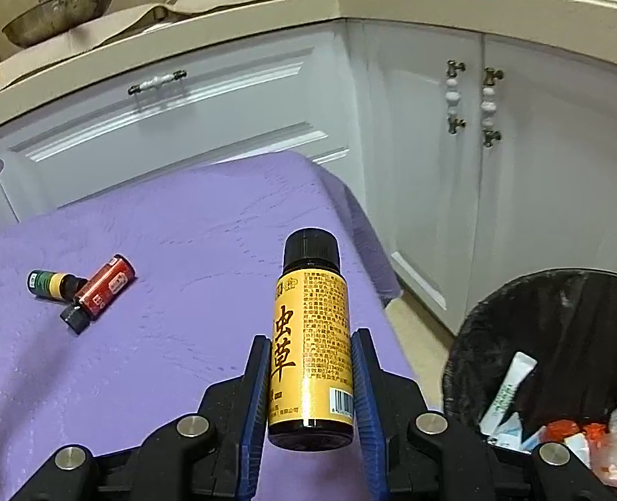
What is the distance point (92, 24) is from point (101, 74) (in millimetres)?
185

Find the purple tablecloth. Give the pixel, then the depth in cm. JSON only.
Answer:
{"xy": [172, 266], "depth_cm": 32.6}

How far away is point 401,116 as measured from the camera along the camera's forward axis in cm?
76.1

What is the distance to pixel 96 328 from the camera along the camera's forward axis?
276 mm

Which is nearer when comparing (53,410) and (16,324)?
(53,410)

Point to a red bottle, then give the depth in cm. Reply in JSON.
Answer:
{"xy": [102, 292], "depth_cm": 28.7}

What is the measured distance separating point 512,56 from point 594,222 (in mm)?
240

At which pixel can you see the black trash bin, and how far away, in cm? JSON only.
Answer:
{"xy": [592, 312], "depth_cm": 33.4}

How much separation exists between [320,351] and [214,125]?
2.567 ft

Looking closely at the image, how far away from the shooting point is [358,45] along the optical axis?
31.29 inches

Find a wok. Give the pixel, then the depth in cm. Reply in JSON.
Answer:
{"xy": [58, 9], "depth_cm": 67.8}

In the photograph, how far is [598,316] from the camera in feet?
1.089

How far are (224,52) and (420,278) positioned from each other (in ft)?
2.170

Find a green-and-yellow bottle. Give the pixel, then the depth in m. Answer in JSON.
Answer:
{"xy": [52, 284], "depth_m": 0.302}

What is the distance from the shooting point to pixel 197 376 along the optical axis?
0.753 ft

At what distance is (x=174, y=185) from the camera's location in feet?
1.479

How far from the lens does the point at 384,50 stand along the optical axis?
714 millimetres

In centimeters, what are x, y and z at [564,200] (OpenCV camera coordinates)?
(34.0, -6.6, 46.6)

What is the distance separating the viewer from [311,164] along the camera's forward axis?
1.505 ft

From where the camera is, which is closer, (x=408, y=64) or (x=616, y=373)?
(x=616, y=373)

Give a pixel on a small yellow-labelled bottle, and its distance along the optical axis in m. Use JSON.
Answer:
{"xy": [312, 352], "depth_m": 0.105}

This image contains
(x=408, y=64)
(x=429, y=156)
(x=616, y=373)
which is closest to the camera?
(x=616, y=373)

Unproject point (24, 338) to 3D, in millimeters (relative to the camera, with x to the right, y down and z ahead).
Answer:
(-239, 74, 278)
